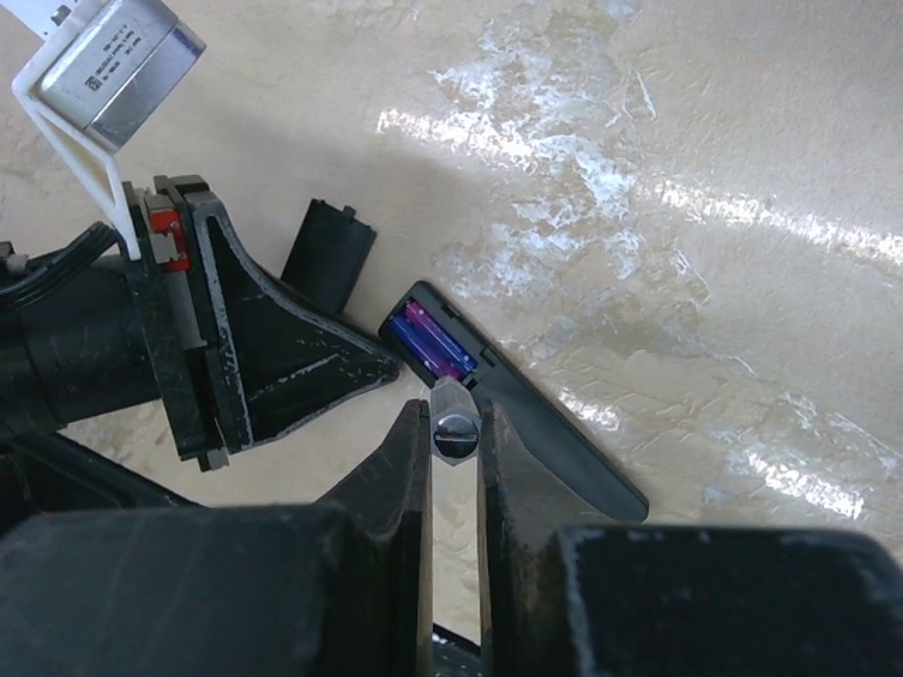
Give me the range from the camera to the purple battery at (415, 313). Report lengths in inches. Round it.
Maybe 10 inches.
